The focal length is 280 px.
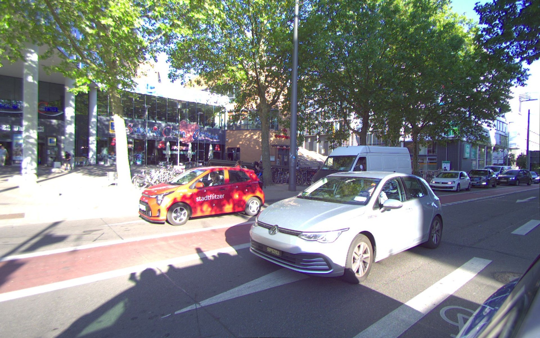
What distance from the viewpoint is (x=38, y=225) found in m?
6.73

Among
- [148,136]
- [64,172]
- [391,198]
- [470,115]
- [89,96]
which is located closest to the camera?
[391,198]

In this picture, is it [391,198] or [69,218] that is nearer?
[391,198]

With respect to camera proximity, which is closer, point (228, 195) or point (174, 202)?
point (174, 202)

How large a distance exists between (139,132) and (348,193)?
3832 cm

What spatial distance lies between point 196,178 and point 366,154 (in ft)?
25.7

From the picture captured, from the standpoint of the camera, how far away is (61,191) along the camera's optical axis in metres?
12.6

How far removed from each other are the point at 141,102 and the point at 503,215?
153 feet

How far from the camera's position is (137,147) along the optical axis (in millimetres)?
38360

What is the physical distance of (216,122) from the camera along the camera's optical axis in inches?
1883

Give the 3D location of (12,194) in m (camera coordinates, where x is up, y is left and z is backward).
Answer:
(-1.15, 10.68, -11.73)

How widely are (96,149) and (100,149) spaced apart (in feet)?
3.03

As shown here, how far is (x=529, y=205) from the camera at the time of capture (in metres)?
11.6

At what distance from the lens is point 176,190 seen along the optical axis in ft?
23.0

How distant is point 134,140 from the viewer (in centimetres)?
4471

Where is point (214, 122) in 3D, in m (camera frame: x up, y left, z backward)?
(7.21, 8.87, -47.91)

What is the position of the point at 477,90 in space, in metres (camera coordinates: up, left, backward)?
(7.40, -21.54, -28.55)

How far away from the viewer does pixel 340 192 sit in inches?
224

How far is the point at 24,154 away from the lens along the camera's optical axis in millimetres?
19735

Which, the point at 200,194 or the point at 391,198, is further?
the point at 200,194

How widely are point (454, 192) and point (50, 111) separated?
40473 mm

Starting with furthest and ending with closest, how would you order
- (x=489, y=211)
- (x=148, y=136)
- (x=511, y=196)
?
(x=148, y=136) > (x=511, y=196) > (x=489, y=211)

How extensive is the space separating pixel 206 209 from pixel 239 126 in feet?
128
